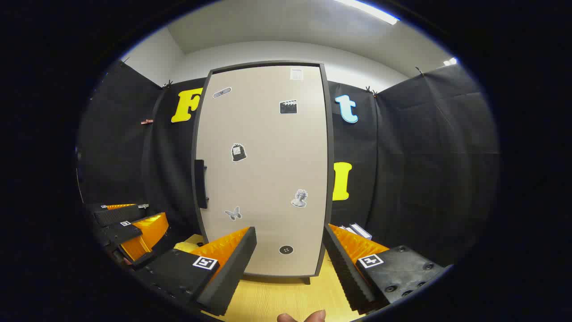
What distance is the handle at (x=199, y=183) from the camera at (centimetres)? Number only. 33.5
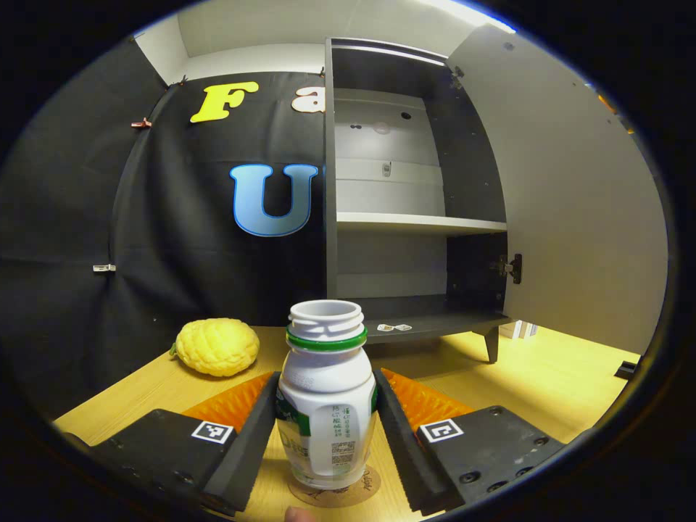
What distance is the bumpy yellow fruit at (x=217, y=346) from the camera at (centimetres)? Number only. 35.3
